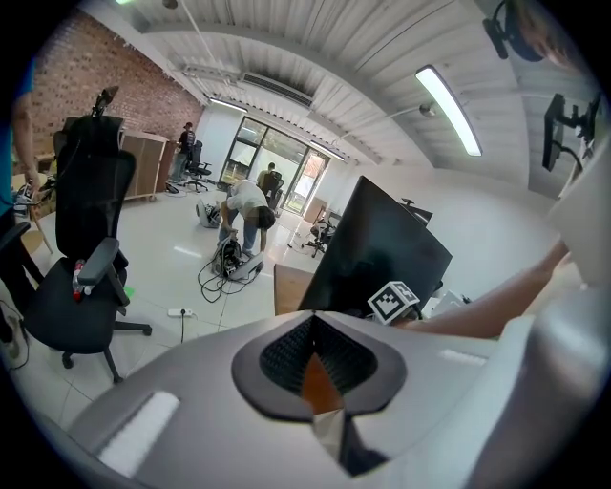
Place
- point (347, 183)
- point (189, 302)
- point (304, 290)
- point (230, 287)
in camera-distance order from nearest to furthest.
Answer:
1. point (304, 290)
2. point (189, 302)
3. point (230, 287)
4. point (347, 183)

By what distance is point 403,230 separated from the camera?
30.9 cm

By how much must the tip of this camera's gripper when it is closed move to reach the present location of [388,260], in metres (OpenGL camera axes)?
(0.189, 0.010, -0.213)

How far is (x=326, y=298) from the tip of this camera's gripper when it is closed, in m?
0.206

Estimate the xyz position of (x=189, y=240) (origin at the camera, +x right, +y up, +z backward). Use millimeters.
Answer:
(-1461, 26, -1509)

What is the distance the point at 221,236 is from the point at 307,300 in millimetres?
1668

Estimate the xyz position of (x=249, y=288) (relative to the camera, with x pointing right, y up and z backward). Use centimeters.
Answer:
(-57.1, -46.6, -134.6)

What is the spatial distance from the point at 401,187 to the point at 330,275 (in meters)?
3.458

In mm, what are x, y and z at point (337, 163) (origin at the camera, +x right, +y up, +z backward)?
(1136, 2933, -4944)

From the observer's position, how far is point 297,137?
4460mm

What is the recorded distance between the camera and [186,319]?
77.9 centimetres

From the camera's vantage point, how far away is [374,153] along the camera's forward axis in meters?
3.492

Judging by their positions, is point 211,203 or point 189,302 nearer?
point 189,302

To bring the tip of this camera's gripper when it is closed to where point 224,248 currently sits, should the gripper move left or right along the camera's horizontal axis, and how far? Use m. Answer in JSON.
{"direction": "left", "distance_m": 0.762}

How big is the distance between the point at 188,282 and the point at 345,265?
4.554ft

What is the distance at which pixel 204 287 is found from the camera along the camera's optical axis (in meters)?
1.088

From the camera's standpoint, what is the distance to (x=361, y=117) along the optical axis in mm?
2241

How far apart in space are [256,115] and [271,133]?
0.833 m

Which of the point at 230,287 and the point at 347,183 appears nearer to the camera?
the point at 230,287

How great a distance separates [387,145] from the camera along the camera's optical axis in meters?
2.753

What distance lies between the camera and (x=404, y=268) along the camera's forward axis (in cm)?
35.7

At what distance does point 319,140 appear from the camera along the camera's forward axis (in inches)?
174.14

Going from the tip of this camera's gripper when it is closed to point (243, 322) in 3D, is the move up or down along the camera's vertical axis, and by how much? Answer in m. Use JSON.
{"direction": "down", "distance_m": 0.582}

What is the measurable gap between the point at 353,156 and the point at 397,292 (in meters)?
5.462

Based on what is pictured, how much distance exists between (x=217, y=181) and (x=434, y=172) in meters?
6.183

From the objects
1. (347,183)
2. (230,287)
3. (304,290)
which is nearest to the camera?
(304,290)

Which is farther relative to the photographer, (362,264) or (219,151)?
(219,151)
